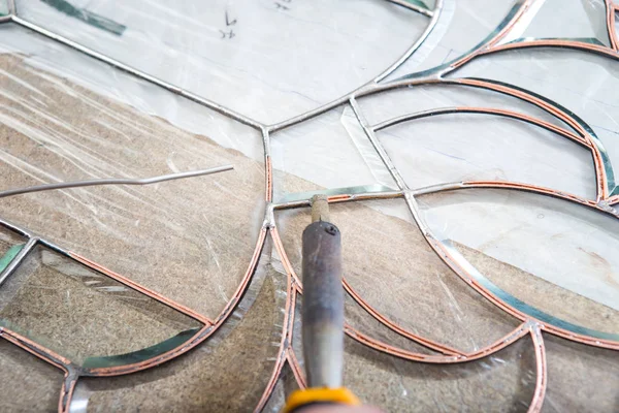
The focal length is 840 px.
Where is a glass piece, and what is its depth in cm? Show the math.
Pixel: (403, 276)
Opposite edges: (278, 212), (500, 338)
Size in the image = √((500 - 278)² + (338 - 212)²) = 255 px
Physical size ≈ 11.0 cm
Distance = focal length × physical size / size in the image = 840 × 11.0 / 255 = 36.2 cm
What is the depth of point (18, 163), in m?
0.390
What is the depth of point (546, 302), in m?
0.360
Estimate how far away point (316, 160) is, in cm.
40.1
